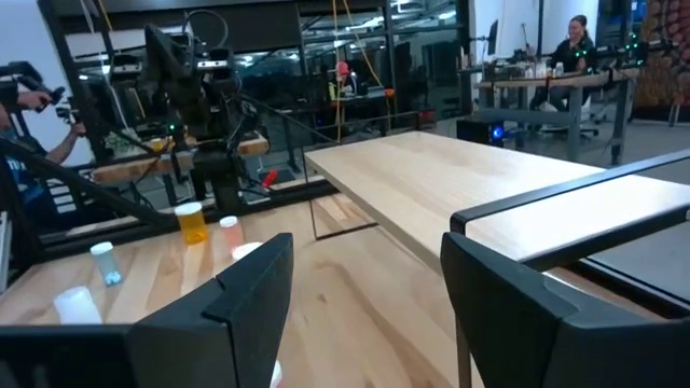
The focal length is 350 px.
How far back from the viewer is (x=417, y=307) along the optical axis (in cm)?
38.7

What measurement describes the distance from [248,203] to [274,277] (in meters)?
0.692

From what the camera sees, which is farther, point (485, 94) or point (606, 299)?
point (485, 94)

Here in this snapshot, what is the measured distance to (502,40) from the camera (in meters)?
4.111

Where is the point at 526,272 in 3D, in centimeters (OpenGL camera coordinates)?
(4.2, -1.8, -8.0)

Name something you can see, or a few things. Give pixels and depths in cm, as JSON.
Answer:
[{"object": "shelf", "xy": [486, 177], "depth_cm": 31.7}]

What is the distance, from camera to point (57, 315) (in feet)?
1.543

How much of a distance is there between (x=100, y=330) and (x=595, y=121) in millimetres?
4029

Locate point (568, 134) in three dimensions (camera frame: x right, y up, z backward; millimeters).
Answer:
(1910, 505, -2956)

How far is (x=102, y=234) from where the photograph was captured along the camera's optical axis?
0.701 metres

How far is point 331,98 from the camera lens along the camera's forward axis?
4152mm

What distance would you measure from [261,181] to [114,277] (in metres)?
0.350

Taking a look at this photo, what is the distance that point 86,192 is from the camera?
65.6 cm

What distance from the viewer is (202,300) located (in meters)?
0.065

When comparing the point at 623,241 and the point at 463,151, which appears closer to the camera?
the point at 623,241

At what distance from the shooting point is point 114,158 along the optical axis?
6.128 ft

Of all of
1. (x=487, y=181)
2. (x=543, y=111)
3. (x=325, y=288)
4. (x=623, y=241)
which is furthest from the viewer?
(x=543, y=111)

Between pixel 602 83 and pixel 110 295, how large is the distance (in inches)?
141.69
